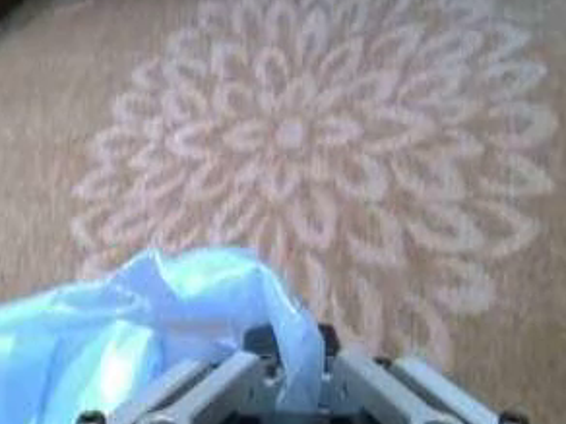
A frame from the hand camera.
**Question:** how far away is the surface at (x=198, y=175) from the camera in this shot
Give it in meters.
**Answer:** 0.601 meters.

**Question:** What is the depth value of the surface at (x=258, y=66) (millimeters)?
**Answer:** 656 millimeters.

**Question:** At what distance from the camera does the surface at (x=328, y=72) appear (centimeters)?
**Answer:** 62.2 centimeters.

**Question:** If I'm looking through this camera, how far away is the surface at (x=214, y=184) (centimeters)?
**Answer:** 58.9 centimeters.

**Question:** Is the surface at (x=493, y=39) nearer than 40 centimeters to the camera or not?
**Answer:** No.

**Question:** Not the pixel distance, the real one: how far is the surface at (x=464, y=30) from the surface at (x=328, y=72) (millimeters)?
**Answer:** 132 millimeters.

